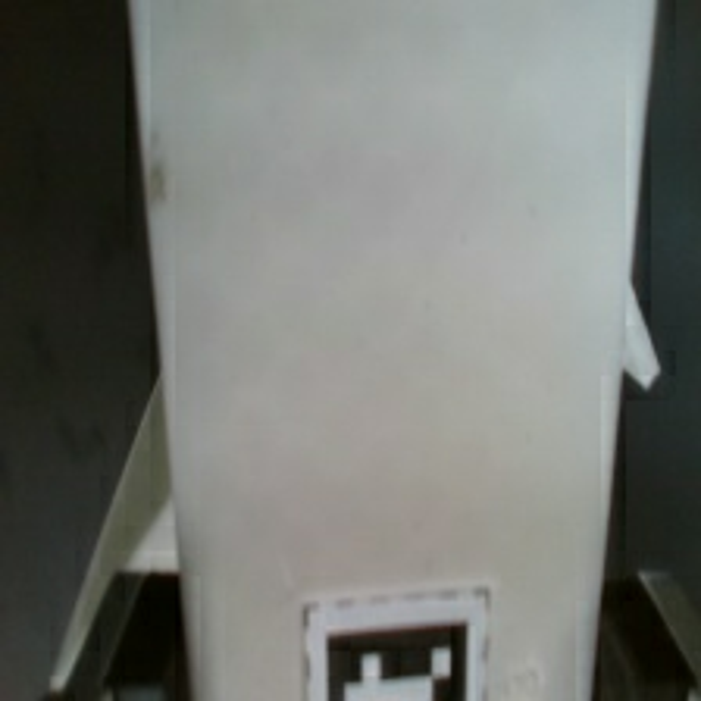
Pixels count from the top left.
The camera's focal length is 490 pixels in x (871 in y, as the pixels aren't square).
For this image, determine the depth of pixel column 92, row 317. 22.1 cm
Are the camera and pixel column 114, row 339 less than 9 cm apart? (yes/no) no
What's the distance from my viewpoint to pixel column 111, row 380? 22.7 cm
